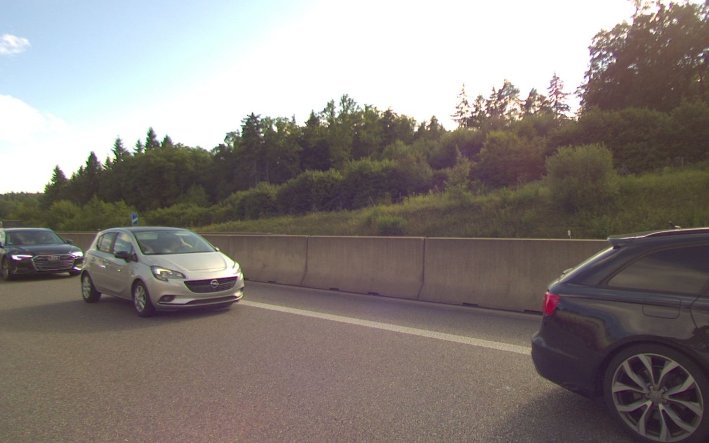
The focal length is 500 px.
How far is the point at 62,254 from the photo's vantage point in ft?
50.8

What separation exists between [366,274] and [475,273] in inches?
104

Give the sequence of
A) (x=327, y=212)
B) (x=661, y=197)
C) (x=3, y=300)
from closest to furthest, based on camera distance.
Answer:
(x=3, y=300), (x=661, y=197), (x=327, y=212)

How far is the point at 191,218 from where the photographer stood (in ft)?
252

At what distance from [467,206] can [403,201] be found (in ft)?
50.5

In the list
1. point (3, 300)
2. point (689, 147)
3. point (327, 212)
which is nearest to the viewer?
point (3, 300)

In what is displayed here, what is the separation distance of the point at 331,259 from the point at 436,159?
58947 millimetres

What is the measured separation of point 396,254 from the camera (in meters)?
9.97

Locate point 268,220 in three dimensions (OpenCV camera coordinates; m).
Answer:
(-9.77, -0.07, 58.48)

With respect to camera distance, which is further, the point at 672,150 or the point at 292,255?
the point at 672,150

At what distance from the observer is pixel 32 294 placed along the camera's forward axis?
38.9ft

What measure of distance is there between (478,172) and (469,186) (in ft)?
4.91

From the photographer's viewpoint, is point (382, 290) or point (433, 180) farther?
point (433, 180)

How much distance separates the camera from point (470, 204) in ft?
117

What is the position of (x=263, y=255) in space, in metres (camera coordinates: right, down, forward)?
(-2.31, 0.84, 13.20)

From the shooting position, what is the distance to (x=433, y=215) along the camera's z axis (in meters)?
37.1

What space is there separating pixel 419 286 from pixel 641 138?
109ft

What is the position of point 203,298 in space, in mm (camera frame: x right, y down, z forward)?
(-2447, 1232, 8465)

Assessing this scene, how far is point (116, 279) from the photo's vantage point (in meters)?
9.27

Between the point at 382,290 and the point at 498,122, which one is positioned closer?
the point at 382,290

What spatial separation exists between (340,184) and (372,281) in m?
45.9

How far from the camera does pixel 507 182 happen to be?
137ft

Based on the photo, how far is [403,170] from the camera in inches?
2011
